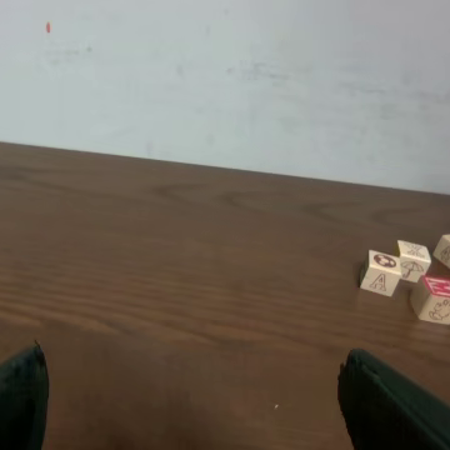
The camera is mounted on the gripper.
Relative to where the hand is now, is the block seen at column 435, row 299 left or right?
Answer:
right
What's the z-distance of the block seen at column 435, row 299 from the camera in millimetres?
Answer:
357
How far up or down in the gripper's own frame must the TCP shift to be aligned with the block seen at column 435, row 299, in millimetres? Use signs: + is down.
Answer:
144
